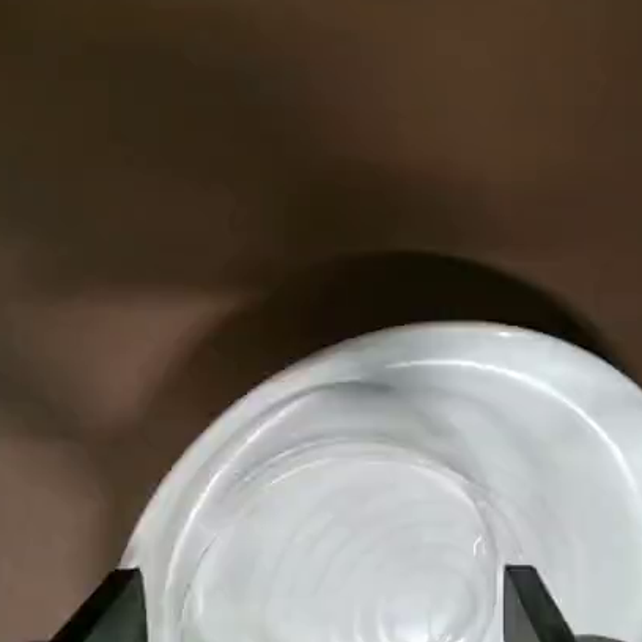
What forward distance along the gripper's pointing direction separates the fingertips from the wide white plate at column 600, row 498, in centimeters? 4.2
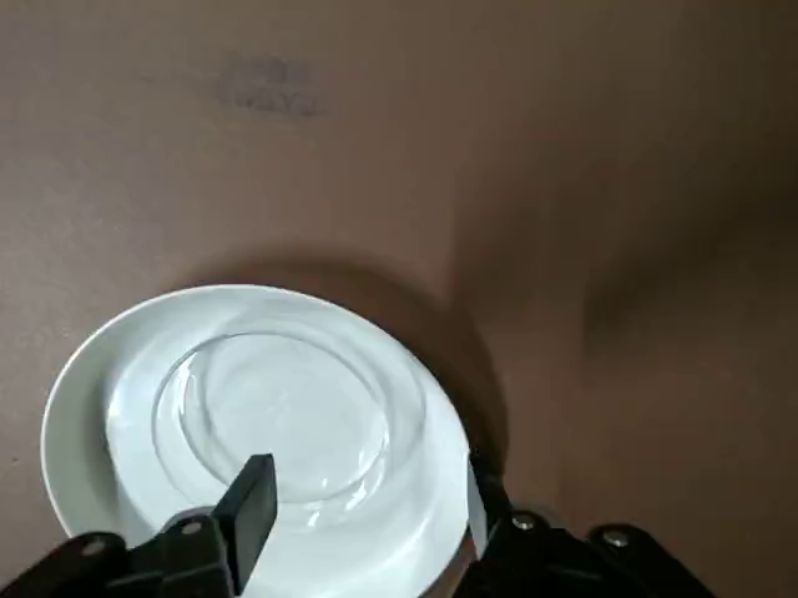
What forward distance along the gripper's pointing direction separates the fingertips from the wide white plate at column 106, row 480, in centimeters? 6.6
